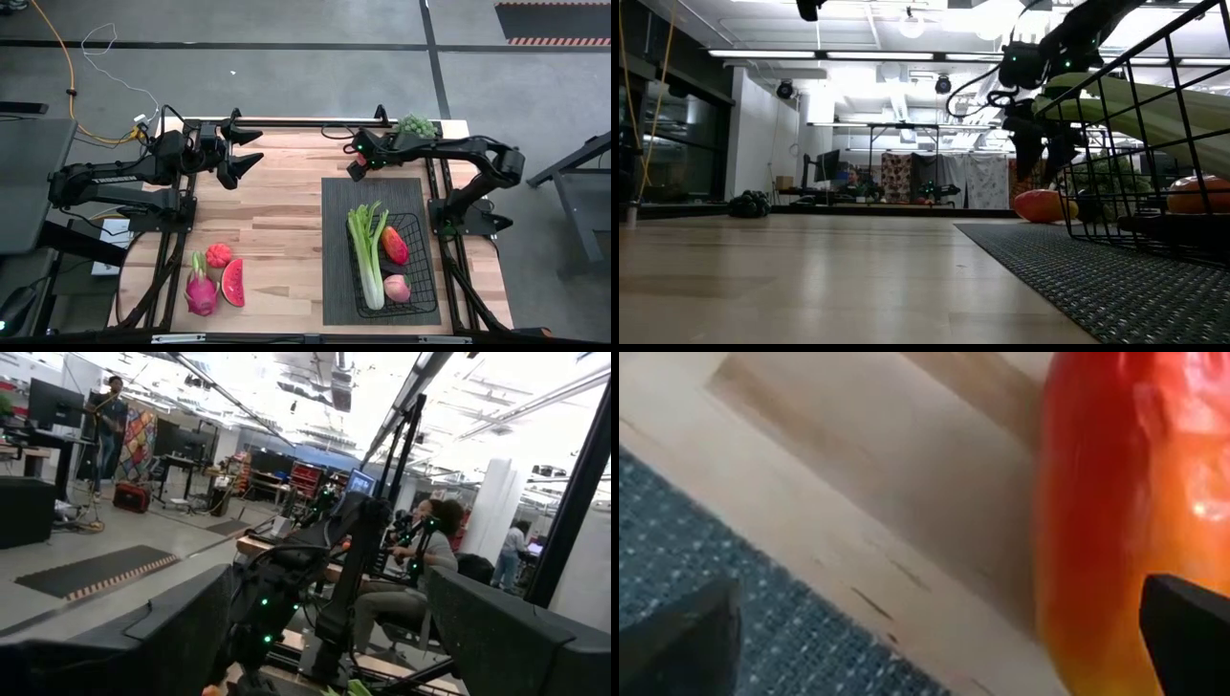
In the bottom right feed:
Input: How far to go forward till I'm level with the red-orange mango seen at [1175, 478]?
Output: approximately 23 millimetres
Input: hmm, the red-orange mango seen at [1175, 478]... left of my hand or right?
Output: right
